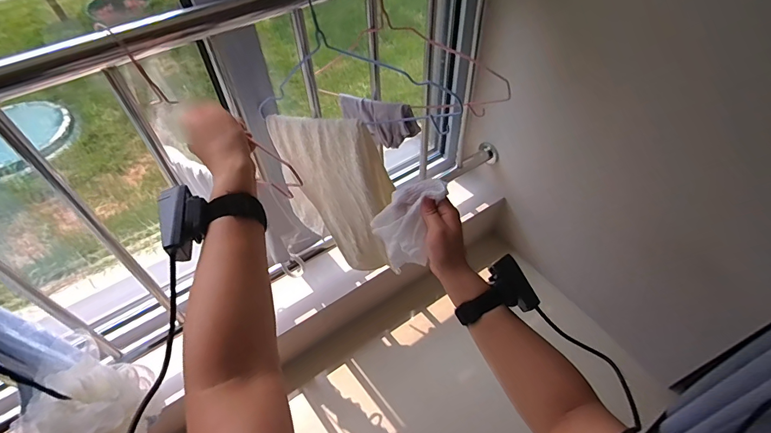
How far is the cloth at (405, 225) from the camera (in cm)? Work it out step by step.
Opposite edges: (425, 179), (396, 273)
Physical size ≈ 13.0 cm
Apparent size = √((425 − 396)² + (273 − 179)²) = 98 px
Focal length ≈ 410 px
Depth = focal length × physical size ÷ apparent size = 410 × 13.0 ÷ 98 = 54.4 cm
